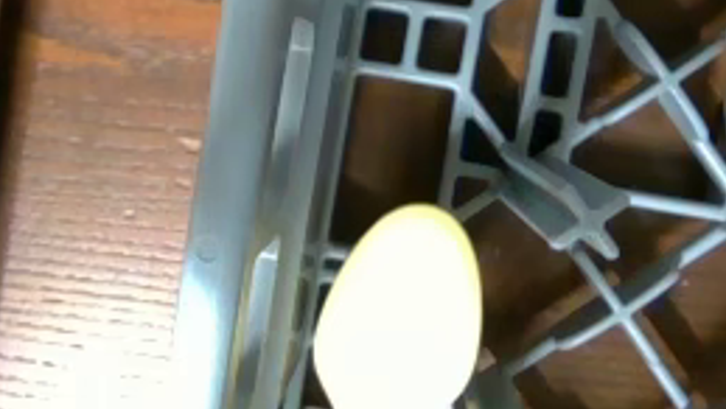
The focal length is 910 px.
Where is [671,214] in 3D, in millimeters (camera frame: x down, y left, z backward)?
(2, -72, -221)

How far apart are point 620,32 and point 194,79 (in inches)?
4.11

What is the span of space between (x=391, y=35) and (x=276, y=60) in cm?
9.1

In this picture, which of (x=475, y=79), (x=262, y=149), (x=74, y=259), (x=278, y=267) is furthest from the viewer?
(x=74, y=259)

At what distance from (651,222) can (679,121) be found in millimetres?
26

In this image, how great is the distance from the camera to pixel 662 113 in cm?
21.9

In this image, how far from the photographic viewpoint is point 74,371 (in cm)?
24.4

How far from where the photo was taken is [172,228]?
0.238 metres

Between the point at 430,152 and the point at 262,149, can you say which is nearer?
the point at 262,149

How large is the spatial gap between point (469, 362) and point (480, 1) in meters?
0.081

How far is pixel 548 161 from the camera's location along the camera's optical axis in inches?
8.17

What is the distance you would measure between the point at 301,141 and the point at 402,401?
0.064m

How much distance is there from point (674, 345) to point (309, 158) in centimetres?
11.5

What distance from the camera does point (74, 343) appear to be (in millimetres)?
243

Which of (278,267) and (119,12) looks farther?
(119,12)

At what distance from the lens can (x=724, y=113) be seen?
0.216 meters

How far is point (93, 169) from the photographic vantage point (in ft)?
0.776

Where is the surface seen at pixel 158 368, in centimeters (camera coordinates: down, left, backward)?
(4.4, 5.5, -24.3)

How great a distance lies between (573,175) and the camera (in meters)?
0.183

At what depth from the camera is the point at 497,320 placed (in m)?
0.235

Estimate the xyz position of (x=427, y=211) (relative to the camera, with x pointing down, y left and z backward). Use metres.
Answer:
(0.001, -0.013, -0.187)

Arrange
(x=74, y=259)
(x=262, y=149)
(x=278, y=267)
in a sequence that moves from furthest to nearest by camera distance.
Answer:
(x=74, y=259), (x=278, y=267), (x=262, y=149)
